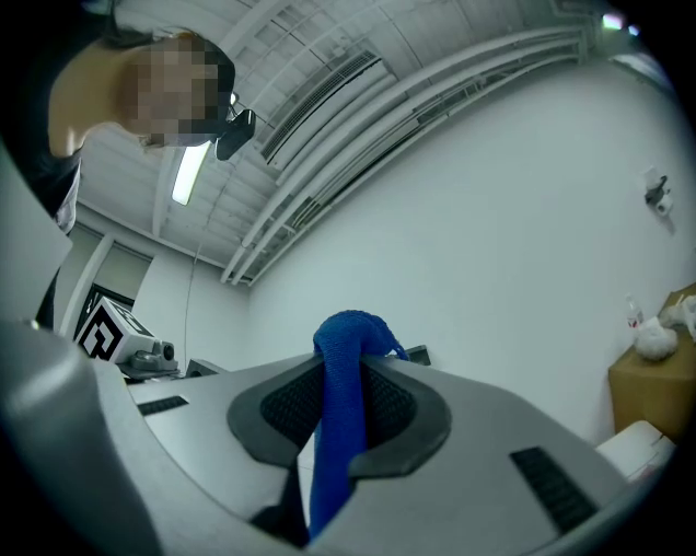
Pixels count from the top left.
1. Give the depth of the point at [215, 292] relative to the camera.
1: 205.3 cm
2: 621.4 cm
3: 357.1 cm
1
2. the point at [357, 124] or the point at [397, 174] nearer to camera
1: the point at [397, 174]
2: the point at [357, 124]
2
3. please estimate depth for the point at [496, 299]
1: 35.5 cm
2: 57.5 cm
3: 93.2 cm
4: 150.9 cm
2
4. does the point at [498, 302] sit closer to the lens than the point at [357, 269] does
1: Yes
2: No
1
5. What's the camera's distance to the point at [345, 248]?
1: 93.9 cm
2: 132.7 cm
2
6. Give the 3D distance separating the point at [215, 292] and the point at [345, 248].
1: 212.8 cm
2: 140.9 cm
1
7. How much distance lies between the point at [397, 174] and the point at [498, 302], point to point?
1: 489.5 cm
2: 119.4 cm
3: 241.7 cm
2
